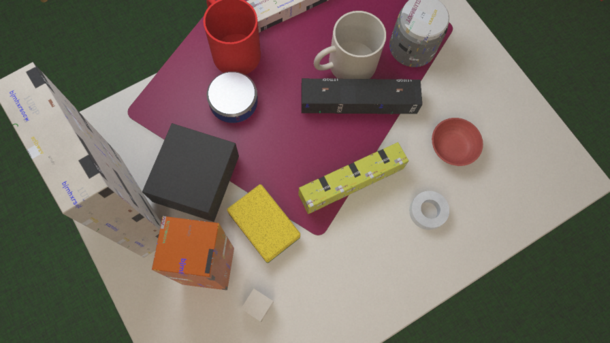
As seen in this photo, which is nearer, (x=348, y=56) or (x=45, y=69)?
(x=348, y=56)

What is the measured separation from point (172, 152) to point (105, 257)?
19.9 centimetres

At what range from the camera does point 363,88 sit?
884mm

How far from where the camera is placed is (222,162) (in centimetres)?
81.2

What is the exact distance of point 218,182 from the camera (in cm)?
80.2

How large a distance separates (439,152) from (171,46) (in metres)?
1.229

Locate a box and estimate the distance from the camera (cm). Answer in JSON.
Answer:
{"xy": [192, 172], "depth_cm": 80.6}

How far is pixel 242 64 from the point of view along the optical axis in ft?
2.930

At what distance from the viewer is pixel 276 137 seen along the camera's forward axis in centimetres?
89.6

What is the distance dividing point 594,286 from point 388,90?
116.3cm

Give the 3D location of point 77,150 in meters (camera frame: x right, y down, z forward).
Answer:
(-0.239, -0.022, 0.551)

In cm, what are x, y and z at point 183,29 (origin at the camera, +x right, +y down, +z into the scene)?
(-42.9, -50.1, 184.4)

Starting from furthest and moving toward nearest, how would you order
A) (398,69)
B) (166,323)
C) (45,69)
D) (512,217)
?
(45,69), (398,69), (512,217), (166,323)

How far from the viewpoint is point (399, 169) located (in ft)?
2.867

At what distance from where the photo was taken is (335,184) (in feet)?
2.714

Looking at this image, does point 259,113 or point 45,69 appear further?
point 45,69

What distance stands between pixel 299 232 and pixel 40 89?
0.422m

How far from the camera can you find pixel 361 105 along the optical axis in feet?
2.896

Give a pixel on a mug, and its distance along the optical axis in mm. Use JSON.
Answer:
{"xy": [233, 28], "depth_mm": 934}
